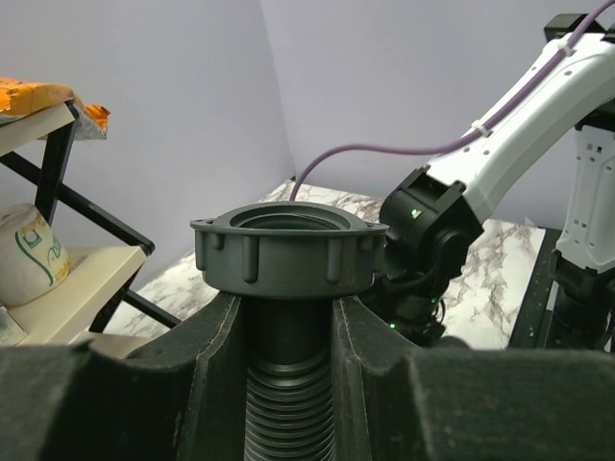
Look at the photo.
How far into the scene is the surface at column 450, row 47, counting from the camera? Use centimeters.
Around 75.2 cm.
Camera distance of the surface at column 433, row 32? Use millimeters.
Around 754 mm.
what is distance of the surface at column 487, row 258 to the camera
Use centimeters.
Around 74.0 cm.
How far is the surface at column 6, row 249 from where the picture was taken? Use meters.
Around 0.442 m.
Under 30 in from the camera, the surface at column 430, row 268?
Yes.
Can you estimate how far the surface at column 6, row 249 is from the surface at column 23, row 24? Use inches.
Around 14.7 in.
